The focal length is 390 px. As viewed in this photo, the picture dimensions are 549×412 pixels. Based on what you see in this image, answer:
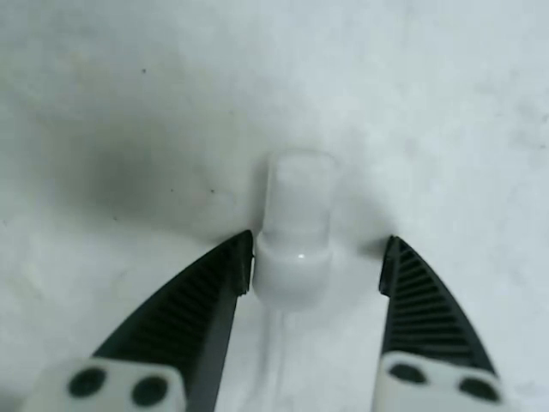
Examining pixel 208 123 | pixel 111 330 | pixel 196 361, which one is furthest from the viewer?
pixel 111 330

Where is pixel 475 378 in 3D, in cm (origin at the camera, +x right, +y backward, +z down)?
(3.6, -7.3, 3.2)

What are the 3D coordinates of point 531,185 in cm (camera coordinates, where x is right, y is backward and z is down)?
(6.8, -10.6, -0.6)

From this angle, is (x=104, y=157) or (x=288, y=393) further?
(x=288, y=393)

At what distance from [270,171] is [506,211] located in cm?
6.8

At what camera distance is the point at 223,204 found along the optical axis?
0.115 m

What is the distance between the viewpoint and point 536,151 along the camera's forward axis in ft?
0.333

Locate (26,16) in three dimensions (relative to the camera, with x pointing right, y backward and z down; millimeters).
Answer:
(-62, -93, -46)

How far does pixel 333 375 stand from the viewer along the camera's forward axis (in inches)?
5.87

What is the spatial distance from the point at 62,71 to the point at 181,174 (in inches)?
1.54

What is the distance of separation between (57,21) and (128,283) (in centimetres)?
8.1

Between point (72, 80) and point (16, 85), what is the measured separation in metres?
0.016

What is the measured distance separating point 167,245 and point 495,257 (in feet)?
0.334

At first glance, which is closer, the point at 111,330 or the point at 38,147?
the point at 38,147

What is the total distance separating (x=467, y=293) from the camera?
0.126 meters

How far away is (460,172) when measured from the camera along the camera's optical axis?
0.347 ft

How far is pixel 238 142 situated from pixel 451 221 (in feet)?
0.216

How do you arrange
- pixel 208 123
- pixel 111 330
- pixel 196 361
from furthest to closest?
pixel 111 330, pixel 208 123, pixel 196 361

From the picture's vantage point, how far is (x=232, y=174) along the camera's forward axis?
0.362 ft

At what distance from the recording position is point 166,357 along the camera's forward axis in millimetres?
81

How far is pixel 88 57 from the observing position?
0.318ft

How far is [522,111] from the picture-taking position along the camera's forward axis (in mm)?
97

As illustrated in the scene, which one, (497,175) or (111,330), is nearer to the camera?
(497,175)
